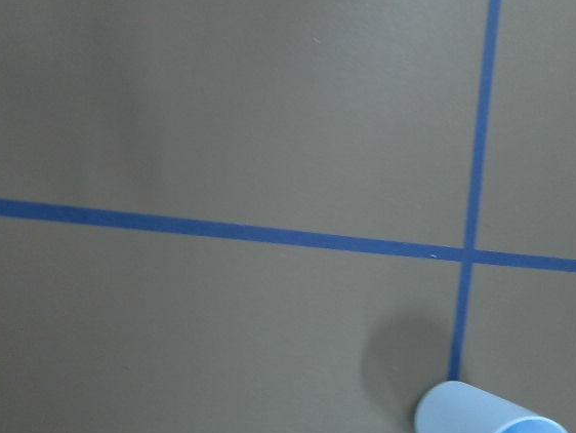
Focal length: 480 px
The camera sees pixel x=320, y=422 at a depth of 13.1in.
Taking depth into account, pixel x=43, y=56 and pixel x=234, y=370 are 8.8in apart.
From the lens, pixel x=183, y=29 is about 11.7in away.
The distance between the lens and pixel x=70, y=276 is 11.4in.
The depth of pixel x=358, y=28 is 12.7in.
The range from the camera to pixel x=200, y=269 is 12.1in.
